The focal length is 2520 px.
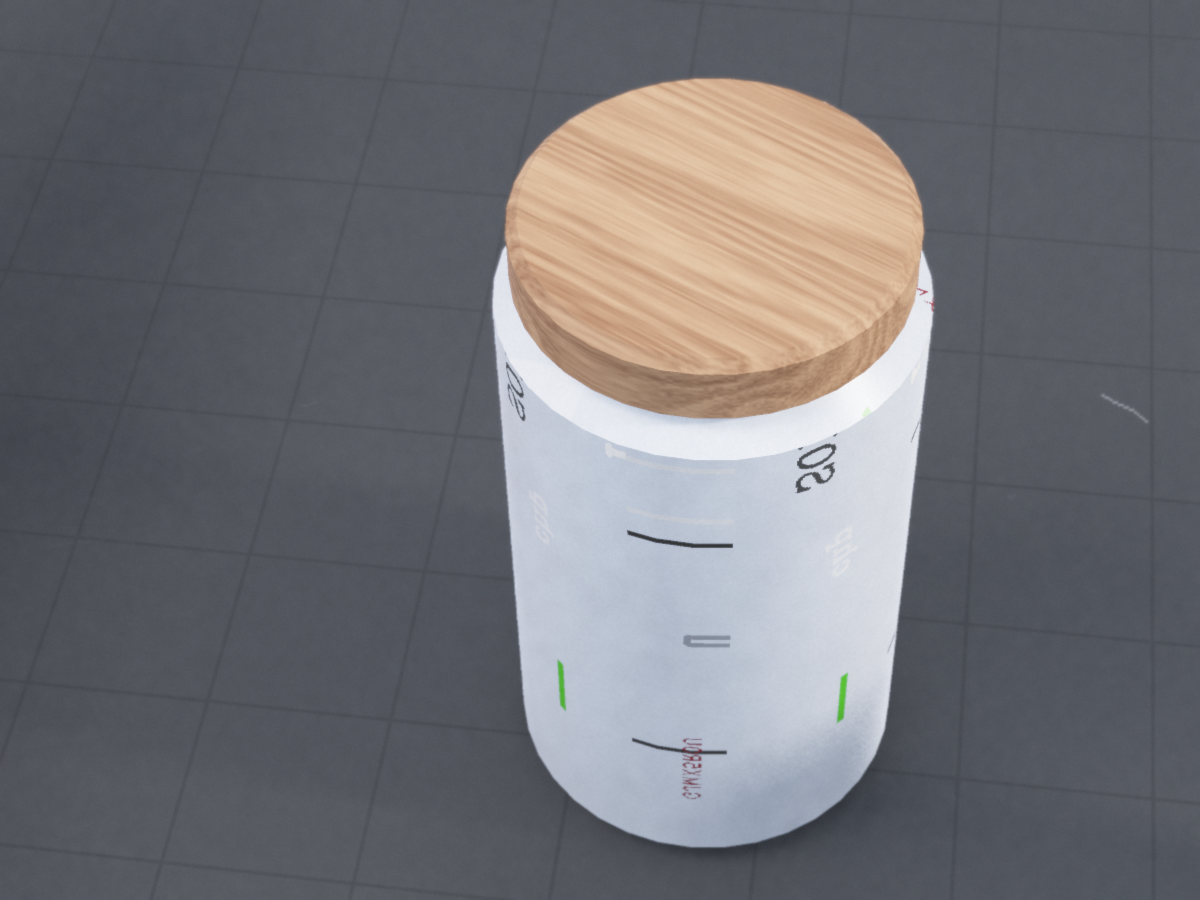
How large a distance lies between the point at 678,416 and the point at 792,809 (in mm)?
123

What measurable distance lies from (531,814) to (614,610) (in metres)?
0.084

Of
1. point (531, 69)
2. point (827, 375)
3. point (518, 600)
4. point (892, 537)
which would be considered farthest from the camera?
point (531, 69)

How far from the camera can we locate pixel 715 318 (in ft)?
1.367

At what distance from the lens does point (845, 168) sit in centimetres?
43.9

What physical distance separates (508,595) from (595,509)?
129mm

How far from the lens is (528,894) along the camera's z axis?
51.9cm

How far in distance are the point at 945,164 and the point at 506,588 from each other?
0.576ft

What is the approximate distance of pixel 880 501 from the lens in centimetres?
45.4

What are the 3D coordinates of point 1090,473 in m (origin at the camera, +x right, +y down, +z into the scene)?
(0.114, 0.005, 0.588)

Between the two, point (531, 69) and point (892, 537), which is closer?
point (892, 537)

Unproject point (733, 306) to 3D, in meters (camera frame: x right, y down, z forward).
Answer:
(0.022, -0.024, 0.418)

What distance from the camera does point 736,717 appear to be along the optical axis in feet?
1.583

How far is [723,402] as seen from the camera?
41.7 centimetres

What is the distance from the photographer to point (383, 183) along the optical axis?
656 millimetres

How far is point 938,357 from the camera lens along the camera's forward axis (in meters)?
0.612

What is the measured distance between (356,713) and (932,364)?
0.547 ft

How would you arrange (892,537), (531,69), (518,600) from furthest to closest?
1. (531,69)
2. (518,600)
3. (892,537)

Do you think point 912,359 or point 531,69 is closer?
point 912,359

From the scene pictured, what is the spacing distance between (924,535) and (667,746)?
0.367 feet

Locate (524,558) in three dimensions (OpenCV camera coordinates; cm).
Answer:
(-1.4, 2.1, 48.1)

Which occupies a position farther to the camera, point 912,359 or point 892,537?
point 892,537

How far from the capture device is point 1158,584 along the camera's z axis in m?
0.566
